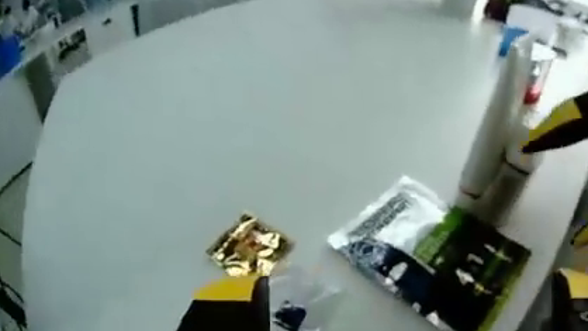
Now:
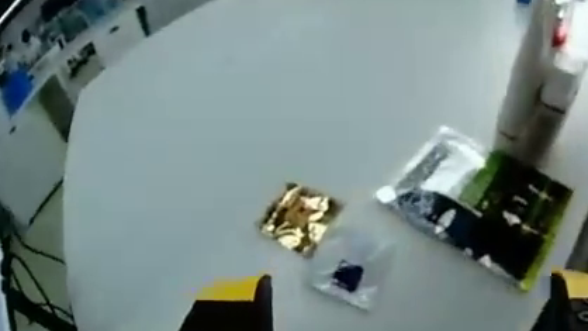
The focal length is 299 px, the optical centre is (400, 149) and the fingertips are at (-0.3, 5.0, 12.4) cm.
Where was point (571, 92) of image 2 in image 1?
[538, 153]
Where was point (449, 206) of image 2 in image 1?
[401, 259]
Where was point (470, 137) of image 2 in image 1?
[432, 190]
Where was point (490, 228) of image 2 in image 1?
[441, 286]
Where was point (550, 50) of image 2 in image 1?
[521, 108]
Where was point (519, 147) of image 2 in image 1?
[481, 205]
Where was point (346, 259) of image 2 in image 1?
[290, 300]
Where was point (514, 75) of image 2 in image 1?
[480, 133]
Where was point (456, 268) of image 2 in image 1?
[402, 322]
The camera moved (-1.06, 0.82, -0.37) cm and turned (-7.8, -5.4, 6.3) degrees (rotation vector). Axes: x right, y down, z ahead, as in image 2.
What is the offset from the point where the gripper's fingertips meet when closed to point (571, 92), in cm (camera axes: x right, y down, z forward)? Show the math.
Same point in image 1: (538, 153)
Lens distortion: too large to triangulate
Estimated depth ≈ 21.7 cm
Right of the camera ≈ 14.3 cm
Down from the camera ≈ -4.8 cm
Offset = (right, down, depth) − fingertips = (14.3, -4.8, 21.7) − (-0.3, 5.0, 12.4) = (14.6, -9.8, 9.3) cm
Between the fingers? no
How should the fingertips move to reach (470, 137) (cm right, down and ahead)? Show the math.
Same point in image 1: (432, 190)
Lens distortion: small
With the camera's turn undone = (432, 190) rotated by (7.8, 5.4, -6.3) degrees = (463, 144)
Parallax in x = 463 − 470 = -7 px, too small to triangulate
Estimated depth ≈ 32.3 cm
Right of the camera ≈ 7.7 cm
Down from the camera ≈ -1.4 cm
Offset = (right, down, depth) − fingertips = (7.7, -1.4, 32.3) − (-0.3, 5.0, 12.4) = (8.0, -6.4, 19.9) cm
Between the fingers? no
